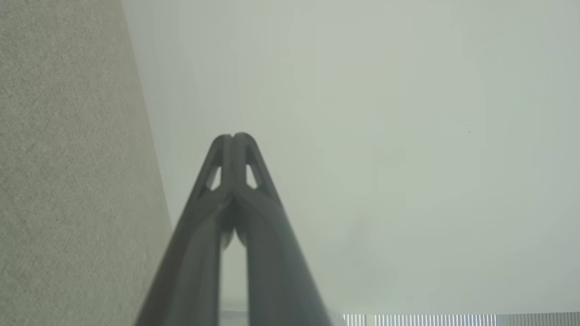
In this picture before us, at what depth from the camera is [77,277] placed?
0.242 metres

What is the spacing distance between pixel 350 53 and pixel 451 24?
18.0cm

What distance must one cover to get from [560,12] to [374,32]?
32.0 centimetres

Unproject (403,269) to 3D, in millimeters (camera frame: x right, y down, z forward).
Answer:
(335, 315, 1106)

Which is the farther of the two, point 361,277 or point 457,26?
point 361,277

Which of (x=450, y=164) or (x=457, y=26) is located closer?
(x=457, y=26)

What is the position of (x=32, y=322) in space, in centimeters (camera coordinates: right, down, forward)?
(-15.6, 9.8, 19.7)

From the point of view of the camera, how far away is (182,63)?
0.595 metres

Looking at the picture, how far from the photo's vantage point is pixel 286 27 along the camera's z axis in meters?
0.571

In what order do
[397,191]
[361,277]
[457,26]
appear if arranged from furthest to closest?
[361,277] > [397,191] > [457,26]

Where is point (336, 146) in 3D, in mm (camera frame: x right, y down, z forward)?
(99, -37, 768)

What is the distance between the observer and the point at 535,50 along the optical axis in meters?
0.649

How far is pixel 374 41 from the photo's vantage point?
23.87 inches

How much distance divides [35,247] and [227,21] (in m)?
0.466

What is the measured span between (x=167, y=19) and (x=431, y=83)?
0.511 meters

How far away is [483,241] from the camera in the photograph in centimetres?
97.4

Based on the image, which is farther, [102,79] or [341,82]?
[341,82]

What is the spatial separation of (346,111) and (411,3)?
23.1 cm

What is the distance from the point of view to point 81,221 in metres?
0.241

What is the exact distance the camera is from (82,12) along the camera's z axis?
22.4 centimetres

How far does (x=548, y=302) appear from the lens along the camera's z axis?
44.03 inches

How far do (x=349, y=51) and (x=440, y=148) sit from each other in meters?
0.333

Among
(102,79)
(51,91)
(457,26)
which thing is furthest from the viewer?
(457,26)
